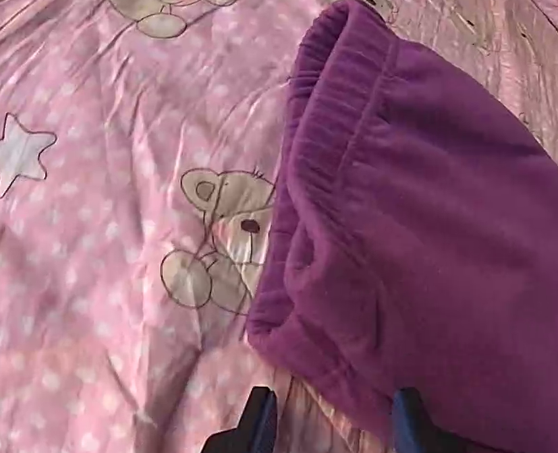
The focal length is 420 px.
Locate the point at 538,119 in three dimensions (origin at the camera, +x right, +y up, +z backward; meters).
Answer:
(0.217, 0.101, -0.298)

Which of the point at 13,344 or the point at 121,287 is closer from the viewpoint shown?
the point at 13,344

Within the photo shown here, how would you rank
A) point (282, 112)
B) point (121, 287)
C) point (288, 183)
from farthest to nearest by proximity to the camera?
point (282, 112) > point (288, 183) > point (121, 287)

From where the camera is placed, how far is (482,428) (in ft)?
0.511

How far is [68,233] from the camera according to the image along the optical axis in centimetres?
11.8

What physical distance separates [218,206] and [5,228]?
0.240 ft

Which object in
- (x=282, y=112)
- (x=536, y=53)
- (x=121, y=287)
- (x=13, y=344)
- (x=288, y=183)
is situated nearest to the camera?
(x=13, y=344)

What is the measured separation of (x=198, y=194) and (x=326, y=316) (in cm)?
6.0

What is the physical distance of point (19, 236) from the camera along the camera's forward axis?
11.1 cm

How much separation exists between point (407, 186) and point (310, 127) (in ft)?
0.154

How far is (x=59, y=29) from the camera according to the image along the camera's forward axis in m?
0.135

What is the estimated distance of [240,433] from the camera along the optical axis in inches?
3.41

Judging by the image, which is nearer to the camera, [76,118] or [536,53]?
[76,118]

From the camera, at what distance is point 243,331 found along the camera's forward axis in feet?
0.436

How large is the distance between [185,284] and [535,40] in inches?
18.27

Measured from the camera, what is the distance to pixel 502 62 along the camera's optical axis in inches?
11.69

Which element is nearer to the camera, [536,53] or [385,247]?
[385,247]

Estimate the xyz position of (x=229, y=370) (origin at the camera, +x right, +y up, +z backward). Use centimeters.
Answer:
(-1.6, -4.5, -12.6)

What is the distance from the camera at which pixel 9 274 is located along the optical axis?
105 mm

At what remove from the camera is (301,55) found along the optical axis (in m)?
0.169

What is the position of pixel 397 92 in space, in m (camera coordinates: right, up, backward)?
(0.048, 0.059, -0.166)

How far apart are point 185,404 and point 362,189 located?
98 millimetres

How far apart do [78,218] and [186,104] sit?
0.192ft
